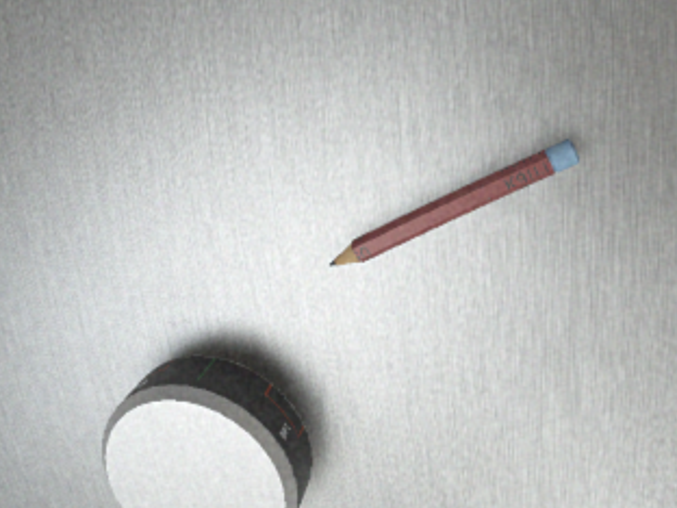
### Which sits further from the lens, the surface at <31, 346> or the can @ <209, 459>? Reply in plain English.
The surface at <31, 346> is the more distant one.

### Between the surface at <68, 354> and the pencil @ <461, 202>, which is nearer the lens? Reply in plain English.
Pretty sure it's the pencil @ <461, 202>.

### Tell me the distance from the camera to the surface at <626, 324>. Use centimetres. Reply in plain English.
Approximately 24.6 cm.

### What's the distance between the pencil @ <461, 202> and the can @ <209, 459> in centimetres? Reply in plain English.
Straight line: 13.3 cm.

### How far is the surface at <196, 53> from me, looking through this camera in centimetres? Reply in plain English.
Roughly 25.1 cm from the viewpoint.

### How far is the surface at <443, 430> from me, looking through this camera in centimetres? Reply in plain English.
I'd say 27.4 cm.

